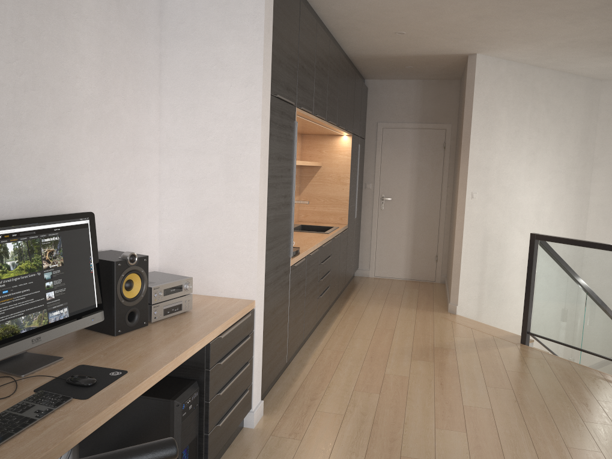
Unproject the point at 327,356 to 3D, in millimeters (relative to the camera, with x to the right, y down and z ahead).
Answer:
(173, 1018, 4268)

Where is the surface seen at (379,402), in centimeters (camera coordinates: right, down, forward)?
(48, 113, 346)

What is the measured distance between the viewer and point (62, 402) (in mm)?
1636

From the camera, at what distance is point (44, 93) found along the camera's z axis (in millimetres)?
2107

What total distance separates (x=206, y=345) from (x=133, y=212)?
0.86 metres

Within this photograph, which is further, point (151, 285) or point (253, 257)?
point (253, 257)

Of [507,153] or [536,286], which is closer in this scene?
[536,286]

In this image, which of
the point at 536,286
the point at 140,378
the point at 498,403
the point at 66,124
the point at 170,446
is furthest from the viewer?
the point at 536,286

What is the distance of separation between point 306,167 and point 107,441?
4.38 metres

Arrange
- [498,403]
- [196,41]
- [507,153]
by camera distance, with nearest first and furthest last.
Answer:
[196,41]
[498,403]
[507,153]

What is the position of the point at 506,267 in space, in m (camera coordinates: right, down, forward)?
(2.27, 0.42, 6.01)

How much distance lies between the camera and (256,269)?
296 cm

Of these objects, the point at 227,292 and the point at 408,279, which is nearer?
the point at 227,292

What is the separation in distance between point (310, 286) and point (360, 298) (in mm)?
1910

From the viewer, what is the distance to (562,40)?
4.71m

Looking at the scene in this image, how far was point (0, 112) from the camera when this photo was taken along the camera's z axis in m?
1.90

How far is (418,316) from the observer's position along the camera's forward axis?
5.55 meters

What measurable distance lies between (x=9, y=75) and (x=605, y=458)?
3373 millimetres

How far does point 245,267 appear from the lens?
2976 mm

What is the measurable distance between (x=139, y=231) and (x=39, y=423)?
146 cm

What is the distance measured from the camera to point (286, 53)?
327 centimetres

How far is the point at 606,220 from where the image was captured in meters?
6.70

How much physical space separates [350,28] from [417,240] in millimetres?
3458
